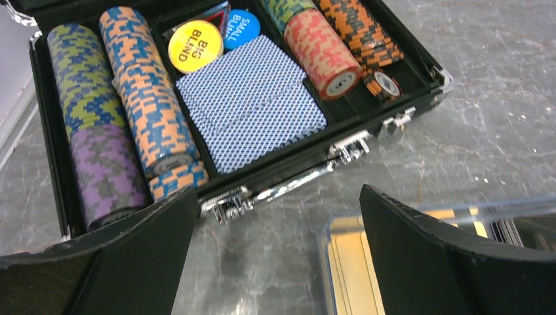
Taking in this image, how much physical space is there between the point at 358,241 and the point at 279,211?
6.2cm

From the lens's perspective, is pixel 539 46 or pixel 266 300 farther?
pixel 539 46

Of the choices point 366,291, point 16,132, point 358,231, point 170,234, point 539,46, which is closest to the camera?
point 170,234

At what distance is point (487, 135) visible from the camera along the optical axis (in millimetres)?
244

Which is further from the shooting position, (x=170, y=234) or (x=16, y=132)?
(x=16, y=132)

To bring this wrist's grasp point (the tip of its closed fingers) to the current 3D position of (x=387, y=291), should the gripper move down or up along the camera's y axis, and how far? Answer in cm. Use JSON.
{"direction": "down", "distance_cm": 3.6}

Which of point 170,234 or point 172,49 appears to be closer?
point 170,234

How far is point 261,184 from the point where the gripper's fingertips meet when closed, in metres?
0.049

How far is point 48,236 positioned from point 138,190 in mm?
94

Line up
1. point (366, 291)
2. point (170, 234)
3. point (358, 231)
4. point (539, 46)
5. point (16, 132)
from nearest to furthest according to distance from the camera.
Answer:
1. point (170, 234)
2. point (366, 291)
3. point (358, 231)
4. point (16, 132)
5. point (539, 46)

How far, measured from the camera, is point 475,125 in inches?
9.77

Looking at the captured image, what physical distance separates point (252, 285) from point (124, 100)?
16.5 cm

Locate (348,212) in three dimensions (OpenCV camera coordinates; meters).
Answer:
(0.051, 0.042, 0.219)

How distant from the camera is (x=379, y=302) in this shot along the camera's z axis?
0.183 m

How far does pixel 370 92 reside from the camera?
0.235 meters

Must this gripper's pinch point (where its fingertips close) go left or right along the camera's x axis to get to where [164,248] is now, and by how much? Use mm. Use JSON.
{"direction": "left", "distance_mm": 43}

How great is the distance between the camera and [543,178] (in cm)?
22.9

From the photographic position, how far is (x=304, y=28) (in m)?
0.232

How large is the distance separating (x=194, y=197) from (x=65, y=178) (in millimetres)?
117

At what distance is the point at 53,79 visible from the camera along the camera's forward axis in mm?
228

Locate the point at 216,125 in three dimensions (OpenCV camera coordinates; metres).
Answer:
(-0.050, -0.025, 0.215)

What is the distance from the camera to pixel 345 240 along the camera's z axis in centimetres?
20.0

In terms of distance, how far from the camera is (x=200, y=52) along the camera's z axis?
248 millimetres

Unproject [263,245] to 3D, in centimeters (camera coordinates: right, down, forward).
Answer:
(-1.4, 6.4, 21.1)

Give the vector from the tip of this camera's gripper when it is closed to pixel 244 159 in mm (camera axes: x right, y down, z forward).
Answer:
(-25, -18, 56)

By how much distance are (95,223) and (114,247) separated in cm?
12.1
